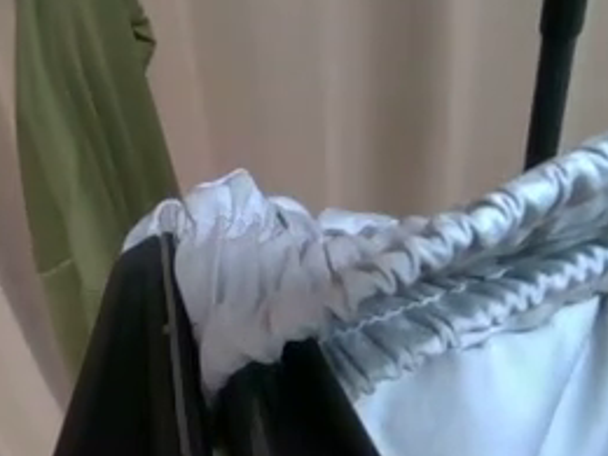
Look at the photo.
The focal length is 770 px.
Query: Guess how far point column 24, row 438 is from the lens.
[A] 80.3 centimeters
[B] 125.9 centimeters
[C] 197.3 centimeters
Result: [A] 80.3 centimeters
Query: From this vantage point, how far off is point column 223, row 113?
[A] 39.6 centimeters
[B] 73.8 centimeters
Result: [B] 73.8 centimeters
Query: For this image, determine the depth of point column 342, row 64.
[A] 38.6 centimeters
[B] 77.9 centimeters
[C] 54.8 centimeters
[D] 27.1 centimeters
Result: [B] 77.9 centimeters
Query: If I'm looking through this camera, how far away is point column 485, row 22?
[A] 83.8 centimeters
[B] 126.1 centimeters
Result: [A] 83.8 centimeters
